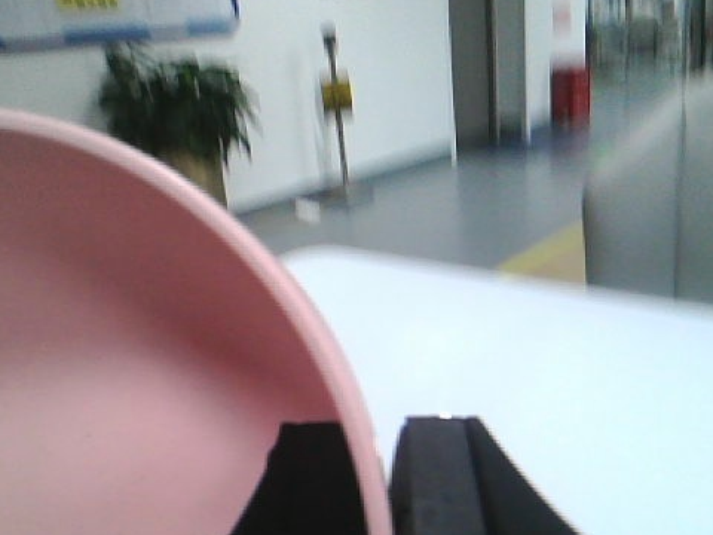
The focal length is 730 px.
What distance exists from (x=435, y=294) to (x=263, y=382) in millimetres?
612

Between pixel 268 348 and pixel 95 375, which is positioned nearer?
pixel 268 348

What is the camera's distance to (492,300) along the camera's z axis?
2.357ft

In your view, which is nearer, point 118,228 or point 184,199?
point 184,199

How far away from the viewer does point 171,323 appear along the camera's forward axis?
14.7cm

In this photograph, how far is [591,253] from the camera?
1.086m

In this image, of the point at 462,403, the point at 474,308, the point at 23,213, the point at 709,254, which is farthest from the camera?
the point at 709,254

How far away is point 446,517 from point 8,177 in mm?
87

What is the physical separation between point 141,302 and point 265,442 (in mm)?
37

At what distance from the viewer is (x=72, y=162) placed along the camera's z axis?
4.53 inches

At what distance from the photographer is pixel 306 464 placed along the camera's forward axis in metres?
0.100

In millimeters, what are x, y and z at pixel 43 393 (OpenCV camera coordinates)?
(-66, 27, 156)

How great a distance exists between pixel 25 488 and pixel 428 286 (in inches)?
24.93

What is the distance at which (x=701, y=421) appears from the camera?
1.578 ft

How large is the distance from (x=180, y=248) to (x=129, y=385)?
4.1 cm

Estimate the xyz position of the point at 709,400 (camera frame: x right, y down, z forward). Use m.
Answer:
(0.244, 0.092, 0.506)

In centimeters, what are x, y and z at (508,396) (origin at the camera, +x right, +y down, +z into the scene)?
(11.3, 9.5, 54.0)

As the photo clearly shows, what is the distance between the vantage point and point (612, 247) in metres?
1.061

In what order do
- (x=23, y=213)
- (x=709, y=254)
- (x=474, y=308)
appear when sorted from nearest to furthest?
1. (x=23, y=213)
2. (x=474, y=308)
3. (x=709, y=254)

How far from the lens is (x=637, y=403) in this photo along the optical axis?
0.512 meters

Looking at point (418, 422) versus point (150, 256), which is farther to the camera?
point (150, 256)

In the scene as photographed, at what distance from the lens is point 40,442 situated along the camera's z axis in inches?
6.14

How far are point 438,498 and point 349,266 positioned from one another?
30.25 inches
